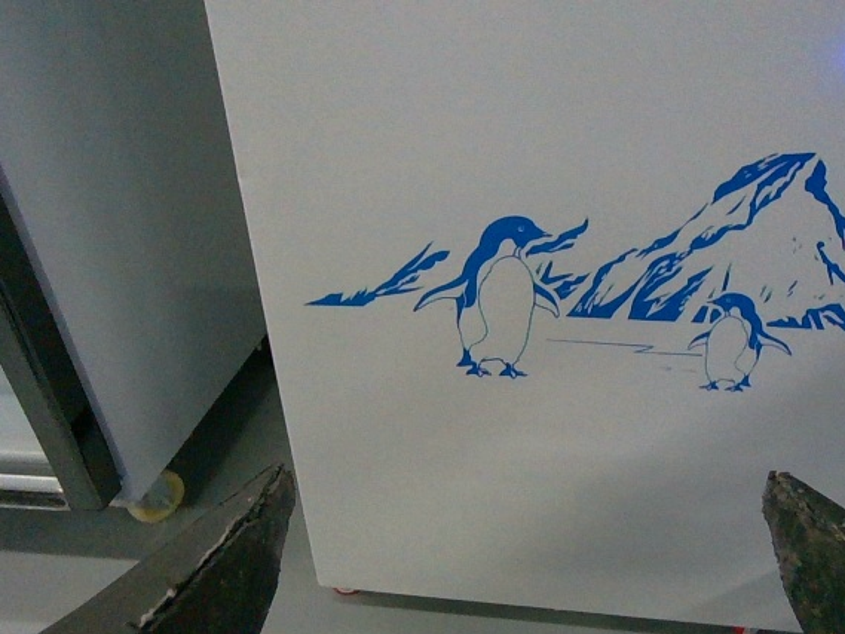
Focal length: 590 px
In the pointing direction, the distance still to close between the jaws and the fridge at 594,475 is 0.308 m.
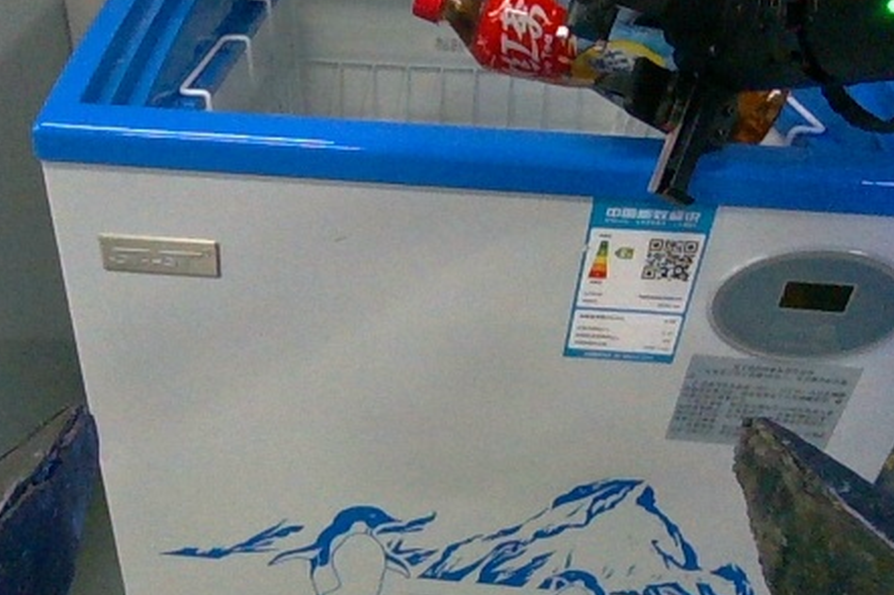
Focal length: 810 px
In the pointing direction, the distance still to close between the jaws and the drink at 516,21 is 0.299 m.
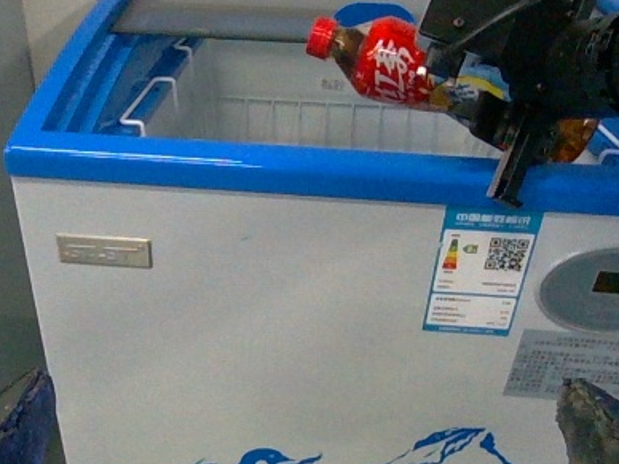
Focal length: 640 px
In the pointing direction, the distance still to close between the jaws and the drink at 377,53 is 0.305 m.
